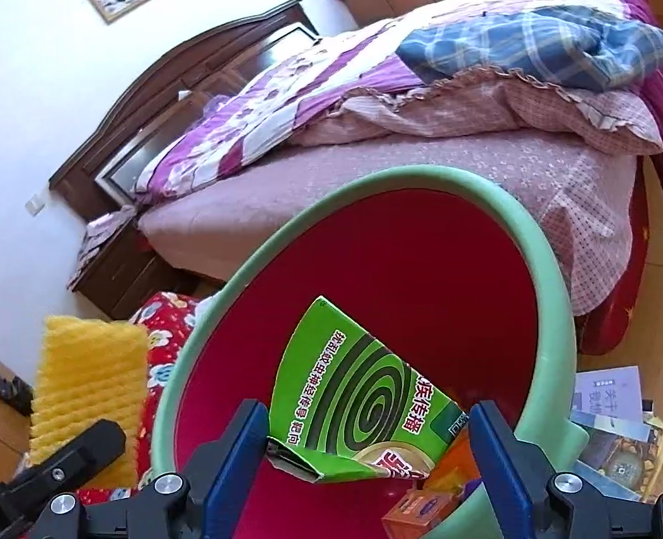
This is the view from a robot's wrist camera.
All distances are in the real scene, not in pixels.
Distance (the point at column 367, row 286, the point at column 117, row 39): 2432 mm
lens-to-point at column 292, row 370 distance: 126 mm
z offset the point at column 117, row 39 from the point at column 625, row 464: 1534 mm
more distant: the point at column 90, row 98 or the point at column 367, row 286: The point at column 90, row 98
